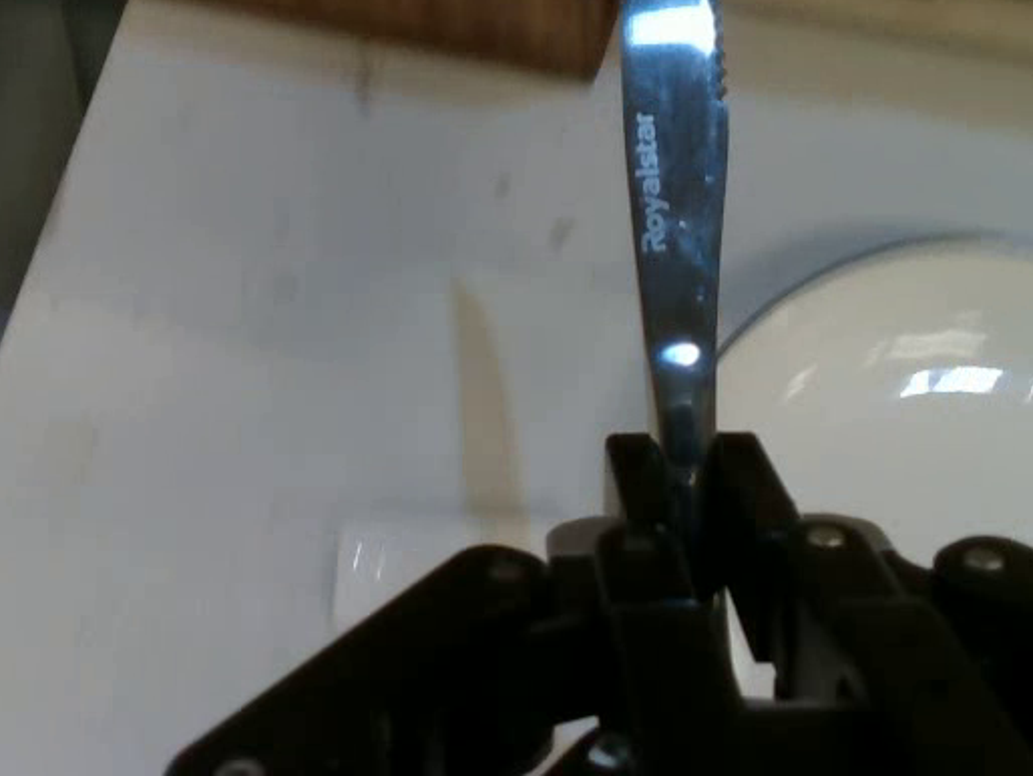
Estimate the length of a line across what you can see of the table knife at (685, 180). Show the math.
Physical size ≈ 1.3 cm
Edges: (630, 183), (724, 178)
Size in the image = √((724 − 630)² + (183 − 178)²) = 94 px
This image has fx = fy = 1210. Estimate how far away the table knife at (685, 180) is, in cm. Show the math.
Depth = focal length × physical size / size in the image = 1210 × 1.3 / 94 = 16.7 cm
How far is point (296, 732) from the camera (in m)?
0.105
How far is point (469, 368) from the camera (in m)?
0.396
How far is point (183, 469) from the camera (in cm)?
39.6
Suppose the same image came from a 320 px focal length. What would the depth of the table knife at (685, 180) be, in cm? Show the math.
Depth = focal length × physical size / size in the image = 320 × 1.3 / 94 = 4.4 cm
